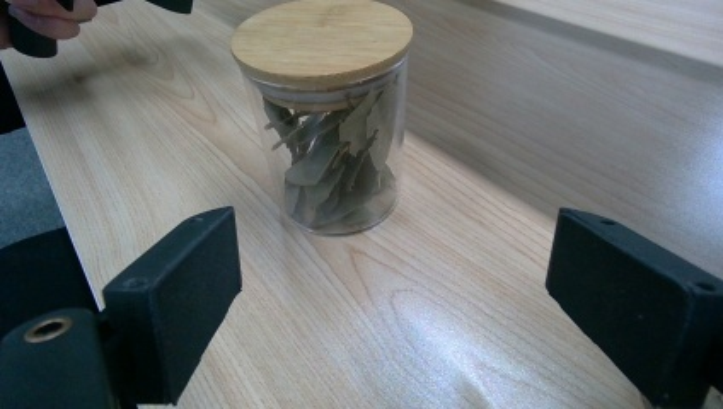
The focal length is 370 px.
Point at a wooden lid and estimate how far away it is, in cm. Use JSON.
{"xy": [314, 45], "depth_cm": 12.8}
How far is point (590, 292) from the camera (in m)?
0.082
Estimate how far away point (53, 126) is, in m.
0.253
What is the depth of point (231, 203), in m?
0.196
